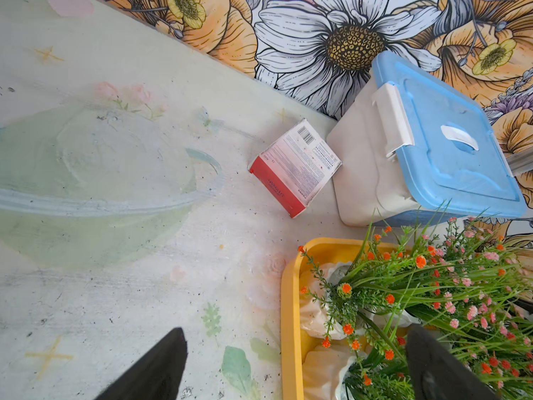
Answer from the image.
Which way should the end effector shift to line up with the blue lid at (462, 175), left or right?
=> right
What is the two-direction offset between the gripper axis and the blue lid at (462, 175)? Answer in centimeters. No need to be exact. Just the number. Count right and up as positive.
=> 24, -3
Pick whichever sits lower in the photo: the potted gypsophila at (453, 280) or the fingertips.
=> the fingertips
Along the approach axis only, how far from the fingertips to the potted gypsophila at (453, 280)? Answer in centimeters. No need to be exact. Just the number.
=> 15
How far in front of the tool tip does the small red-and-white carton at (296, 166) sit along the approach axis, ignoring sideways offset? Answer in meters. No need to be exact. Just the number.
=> 0.30
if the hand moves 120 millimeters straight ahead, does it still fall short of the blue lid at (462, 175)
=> yes
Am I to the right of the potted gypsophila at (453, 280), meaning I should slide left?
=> no
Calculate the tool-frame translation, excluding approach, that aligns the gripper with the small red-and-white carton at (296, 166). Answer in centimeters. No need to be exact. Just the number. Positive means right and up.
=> -1, -3
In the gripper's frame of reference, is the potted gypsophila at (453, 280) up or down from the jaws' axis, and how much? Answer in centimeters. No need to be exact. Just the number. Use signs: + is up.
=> -11
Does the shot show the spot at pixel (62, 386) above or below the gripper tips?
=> below
